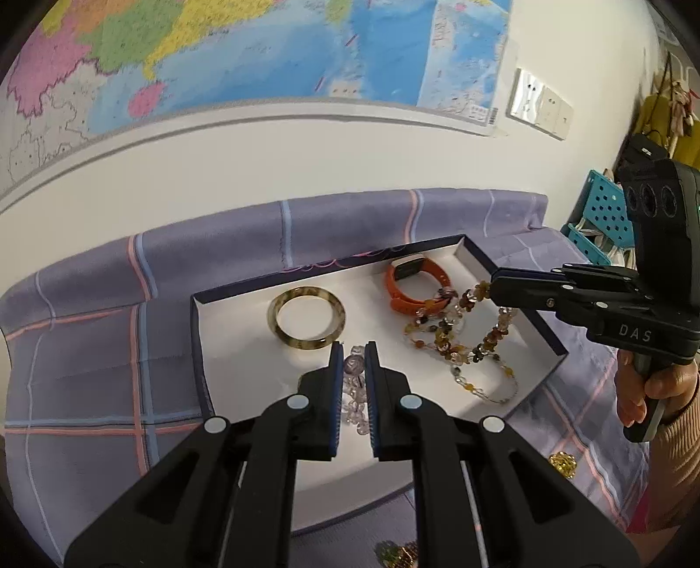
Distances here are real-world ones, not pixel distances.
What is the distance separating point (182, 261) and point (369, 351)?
22.7 centimetres

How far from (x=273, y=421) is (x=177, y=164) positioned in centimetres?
24.1

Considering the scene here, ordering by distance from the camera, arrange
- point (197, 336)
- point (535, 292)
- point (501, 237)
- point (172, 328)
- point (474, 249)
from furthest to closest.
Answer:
1. point (501, 237)
2. point (474, 249)
3. point (172, 328)
4. point (197, 336)
5. point (535, 292)

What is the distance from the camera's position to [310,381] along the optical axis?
9.3cm

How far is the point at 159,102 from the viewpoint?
14.5 centimetres

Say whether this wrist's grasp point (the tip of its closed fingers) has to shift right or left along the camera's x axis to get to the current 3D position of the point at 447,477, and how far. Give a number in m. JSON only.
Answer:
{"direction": "right", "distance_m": 0.022}

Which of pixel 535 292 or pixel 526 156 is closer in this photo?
pixel 535 292

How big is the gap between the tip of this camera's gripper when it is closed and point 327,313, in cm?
10.2

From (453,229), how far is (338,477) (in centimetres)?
36.7

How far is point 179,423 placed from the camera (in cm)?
14.4

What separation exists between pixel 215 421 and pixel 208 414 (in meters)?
0.091

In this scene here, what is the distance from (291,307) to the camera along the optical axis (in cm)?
22.9

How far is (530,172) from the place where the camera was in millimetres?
424

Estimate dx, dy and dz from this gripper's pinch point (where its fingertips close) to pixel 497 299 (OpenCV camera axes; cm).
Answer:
(9.0, -2.4, 1.7)

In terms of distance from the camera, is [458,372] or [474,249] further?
[474,249]

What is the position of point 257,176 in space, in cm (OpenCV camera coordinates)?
(-9.5, -10.6, 24.4)

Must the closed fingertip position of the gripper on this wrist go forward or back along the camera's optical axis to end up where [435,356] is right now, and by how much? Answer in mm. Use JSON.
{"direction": "forward", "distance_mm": 85}

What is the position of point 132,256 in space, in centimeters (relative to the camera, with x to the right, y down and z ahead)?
(-22.3, -2.7, 20.5)

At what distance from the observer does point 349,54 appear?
7.31 inches

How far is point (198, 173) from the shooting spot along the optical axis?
0.212 meters

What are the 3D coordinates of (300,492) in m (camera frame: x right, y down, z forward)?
(-0.032, 0.133, 0.130)

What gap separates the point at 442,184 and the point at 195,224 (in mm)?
324

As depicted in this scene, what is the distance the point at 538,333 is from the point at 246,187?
0.336 metres

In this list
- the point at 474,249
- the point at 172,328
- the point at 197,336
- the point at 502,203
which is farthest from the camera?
the point at 502,203

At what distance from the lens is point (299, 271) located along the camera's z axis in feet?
0.746

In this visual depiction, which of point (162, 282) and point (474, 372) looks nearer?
point (474, 372)

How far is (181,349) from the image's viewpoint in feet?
0.603
